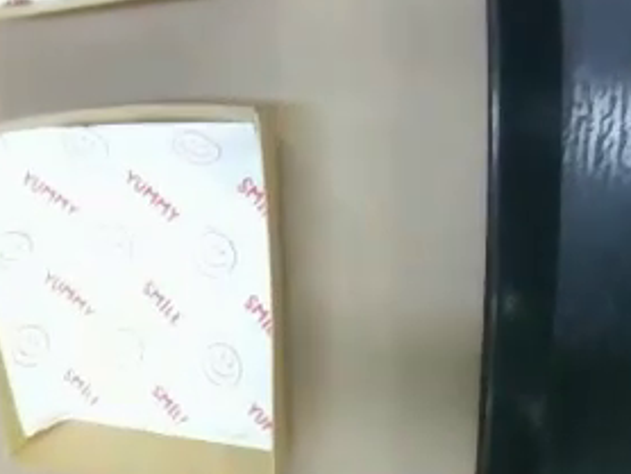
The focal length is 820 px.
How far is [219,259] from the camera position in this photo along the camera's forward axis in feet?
1.00

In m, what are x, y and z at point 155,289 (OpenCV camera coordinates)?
(-0.062, 0.020, 0.317)

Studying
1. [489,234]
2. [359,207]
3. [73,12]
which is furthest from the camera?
[73,12]

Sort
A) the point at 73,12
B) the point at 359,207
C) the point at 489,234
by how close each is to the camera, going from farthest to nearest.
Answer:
the point at 73,12 → the point at 359,207 → the point at 489,234

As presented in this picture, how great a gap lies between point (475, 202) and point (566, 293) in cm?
4.2

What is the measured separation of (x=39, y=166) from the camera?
0.30 m

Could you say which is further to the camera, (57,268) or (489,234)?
(57,268)

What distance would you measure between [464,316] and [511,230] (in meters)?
0.04

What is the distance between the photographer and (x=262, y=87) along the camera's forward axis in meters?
0.29

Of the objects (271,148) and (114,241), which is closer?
(271,148)

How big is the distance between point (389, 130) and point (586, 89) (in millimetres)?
68

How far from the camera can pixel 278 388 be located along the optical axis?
0.30 metres

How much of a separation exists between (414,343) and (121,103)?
14.5 centimetres

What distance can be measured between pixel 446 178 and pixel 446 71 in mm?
35

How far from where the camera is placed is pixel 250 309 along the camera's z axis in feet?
0.99

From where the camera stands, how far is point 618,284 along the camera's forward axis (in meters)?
0.25

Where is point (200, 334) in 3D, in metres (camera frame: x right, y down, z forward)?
(-0.044, 0.037, 0.313)

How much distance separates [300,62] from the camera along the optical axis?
28.3 cm

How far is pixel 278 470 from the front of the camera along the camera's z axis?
0.30 meters

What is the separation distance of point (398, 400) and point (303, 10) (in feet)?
0.46

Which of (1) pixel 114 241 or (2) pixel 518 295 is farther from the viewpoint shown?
(1) pixel 114 241

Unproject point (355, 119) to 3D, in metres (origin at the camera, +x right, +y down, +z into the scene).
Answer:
(0.014, -0.040, 0.279)

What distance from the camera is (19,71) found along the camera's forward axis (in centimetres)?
32.8
